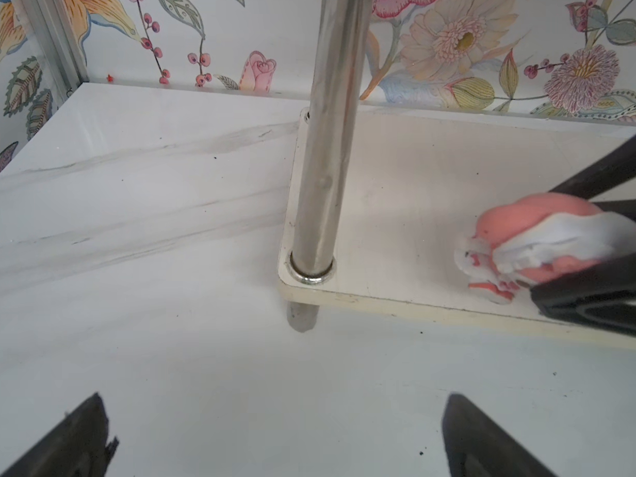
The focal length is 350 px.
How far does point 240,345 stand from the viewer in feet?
0.824

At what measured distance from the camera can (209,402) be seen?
22.5cm

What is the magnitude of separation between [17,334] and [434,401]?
0.969 ft

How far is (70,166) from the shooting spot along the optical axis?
0.339 metres

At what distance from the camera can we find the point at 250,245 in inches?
12.09

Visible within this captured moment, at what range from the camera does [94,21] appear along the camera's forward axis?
0.433m

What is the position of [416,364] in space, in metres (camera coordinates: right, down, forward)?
(0.067, 0.083, 0.262)

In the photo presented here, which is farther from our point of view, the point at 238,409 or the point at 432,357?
the point at 432,357

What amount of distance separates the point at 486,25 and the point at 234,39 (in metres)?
0.332

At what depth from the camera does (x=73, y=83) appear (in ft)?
1.532

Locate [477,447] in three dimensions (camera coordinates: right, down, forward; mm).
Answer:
(36, 45, 87)

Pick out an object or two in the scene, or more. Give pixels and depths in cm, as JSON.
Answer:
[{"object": "whitish-and-pink figurine", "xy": [548, 234], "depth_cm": 13.1}, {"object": "chrome leg", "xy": [322, 131], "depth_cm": 14.5}]

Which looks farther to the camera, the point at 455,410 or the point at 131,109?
the point at 131,109

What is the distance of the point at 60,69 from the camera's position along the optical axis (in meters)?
0.448

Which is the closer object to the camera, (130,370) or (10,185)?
(130,370)

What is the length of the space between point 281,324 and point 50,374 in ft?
0.529

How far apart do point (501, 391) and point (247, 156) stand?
0.301 m

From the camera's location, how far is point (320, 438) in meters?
0.223
